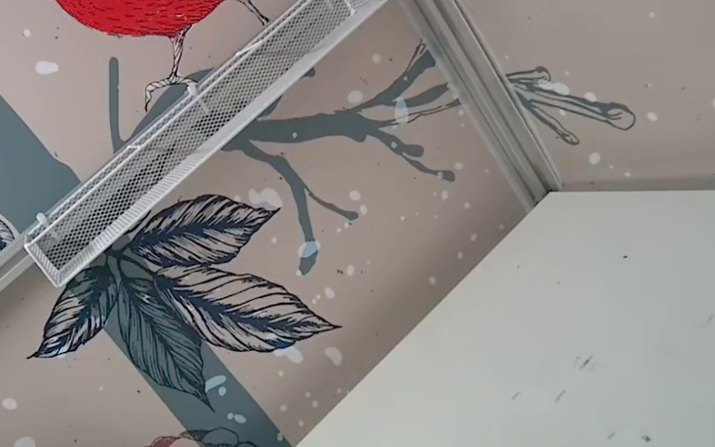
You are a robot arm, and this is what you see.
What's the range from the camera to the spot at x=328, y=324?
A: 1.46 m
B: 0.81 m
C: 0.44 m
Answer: B
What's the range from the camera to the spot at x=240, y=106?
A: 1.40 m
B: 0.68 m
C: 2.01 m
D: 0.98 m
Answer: B
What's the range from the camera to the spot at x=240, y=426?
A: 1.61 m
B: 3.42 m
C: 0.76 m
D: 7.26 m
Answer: C
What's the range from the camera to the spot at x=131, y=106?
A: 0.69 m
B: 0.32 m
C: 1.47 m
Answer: A
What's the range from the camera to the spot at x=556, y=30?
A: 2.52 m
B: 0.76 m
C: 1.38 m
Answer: B
